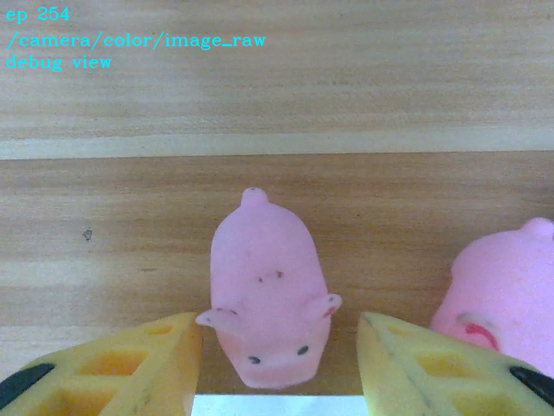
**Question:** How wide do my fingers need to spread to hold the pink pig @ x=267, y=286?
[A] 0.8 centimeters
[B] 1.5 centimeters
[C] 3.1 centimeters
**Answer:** C

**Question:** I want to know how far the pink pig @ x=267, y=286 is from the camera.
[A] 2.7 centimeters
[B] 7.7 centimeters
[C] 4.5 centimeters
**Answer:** B

